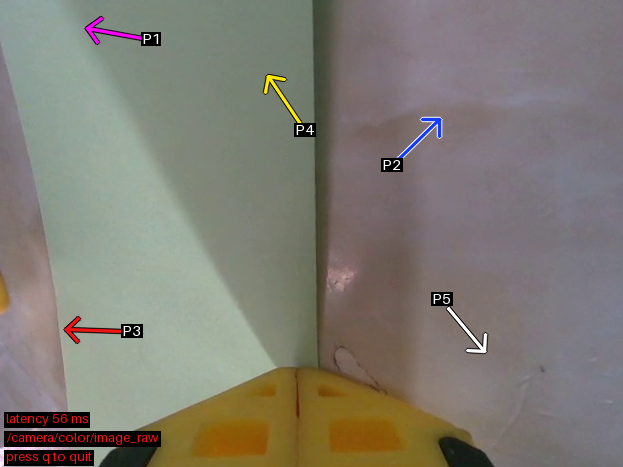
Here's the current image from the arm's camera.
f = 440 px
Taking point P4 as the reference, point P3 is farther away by 7.1 cm.
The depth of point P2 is 6.4 cm.
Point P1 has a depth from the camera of 10.1 cm.
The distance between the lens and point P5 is 7.0 cm.
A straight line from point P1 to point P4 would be 5.5 cm long.
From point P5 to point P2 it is 3.7 cm.
